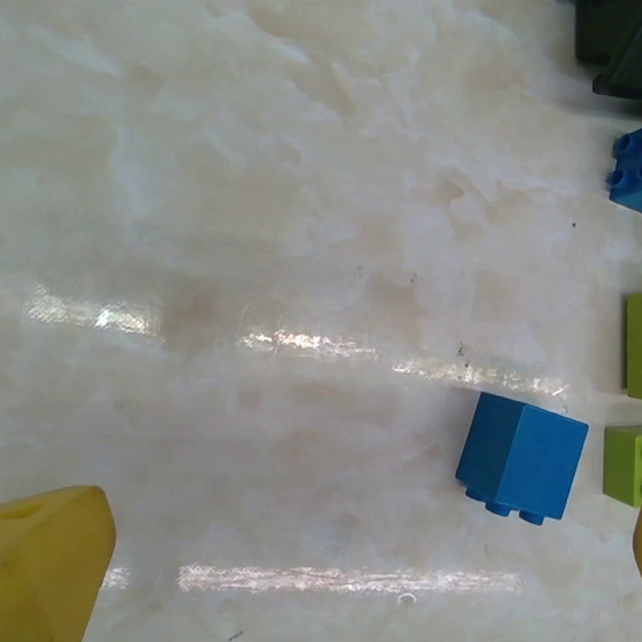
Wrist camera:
Query: For the quickest grab of the blue cube brick at pixel 522,448, should the gripper parked at the right or left edge of the picture be used?
Result: Right.
Query: Which word, left or right, makes 'the blue cube brick at pixel 522,448 is not to the ___ of the gripper' true from the camera's view?
Result: Left.
